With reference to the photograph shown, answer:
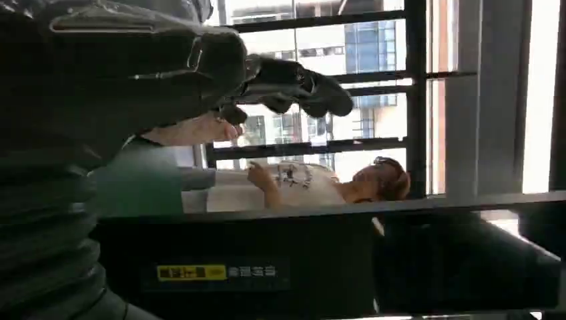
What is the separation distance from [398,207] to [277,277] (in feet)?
0.57

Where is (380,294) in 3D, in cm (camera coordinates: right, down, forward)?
(11.5, 16.7, 35.6)

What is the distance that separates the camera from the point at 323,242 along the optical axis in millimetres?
352

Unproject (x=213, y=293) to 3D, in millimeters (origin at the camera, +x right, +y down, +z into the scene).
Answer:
(-92, 164, 355)

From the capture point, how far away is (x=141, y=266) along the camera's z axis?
35.2 cm

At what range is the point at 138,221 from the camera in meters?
0.35

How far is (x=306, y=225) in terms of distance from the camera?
350 millimetres

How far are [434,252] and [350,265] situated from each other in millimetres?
107

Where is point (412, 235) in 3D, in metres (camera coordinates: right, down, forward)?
(0.154, 0.092, 0.353)

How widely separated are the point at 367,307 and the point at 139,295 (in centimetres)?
28.6

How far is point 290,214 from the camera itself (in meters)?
0.35

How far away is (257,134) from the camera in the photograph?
169.9 cm

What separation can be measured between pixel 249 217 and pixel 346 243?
0.12 metres

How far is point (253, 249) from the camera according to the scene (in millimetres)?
352

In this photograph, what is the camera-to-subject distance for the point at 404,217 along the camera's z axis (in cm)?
35.3

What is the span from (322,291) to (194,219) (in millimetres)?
183

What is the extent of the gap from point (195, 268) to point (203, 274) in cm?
1.2

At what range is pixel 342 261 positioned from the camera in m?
0.35
